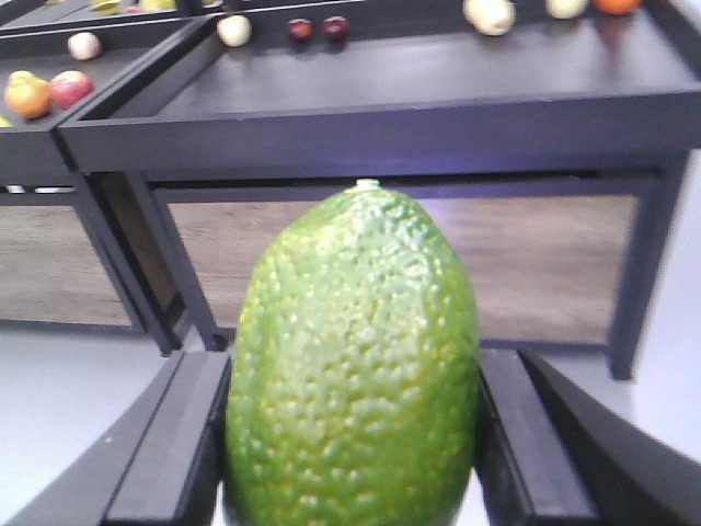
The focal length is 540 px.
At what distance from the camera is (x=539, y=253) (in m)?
1.076

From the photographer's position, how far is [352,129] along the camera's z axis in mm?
908

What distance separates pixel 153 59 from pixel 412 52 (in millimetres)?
608

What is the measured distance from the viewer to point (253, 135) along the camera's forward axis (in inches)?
37.54

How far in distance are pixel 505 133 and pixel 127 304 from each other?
1.052 meters

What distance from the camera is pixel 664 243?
1.006m

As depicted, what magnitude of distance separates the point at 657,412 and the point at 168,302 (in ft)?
4.084

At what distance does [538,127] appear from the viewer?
84.2 centimetres

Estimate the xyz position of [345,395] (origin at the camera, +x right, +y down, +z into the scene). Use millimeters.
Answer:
(0, 27, 97)

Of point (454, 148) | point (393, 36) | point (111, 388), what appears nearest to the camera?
point (454, 148)

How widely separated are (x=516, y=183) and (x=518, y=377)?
3.021 ft

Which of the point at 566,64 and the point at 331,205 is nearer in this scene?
the point at 331,205

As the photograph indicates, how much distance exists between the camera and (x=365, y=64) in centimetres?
125.3

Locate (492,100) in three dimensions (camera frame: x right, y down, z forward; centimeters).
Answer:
(22.2, -22.4, 83.7)

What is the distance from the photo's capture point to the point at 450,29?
1364 millimetres

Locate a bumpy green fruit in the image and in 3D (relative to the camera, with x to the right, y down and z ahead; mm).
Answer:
(356, 361), at (2, 21, 99)

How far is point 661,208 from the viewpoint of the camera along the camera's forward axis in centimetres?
96.5

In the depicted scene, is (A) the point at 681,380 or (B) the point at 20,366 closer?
(A) the point at 681,380
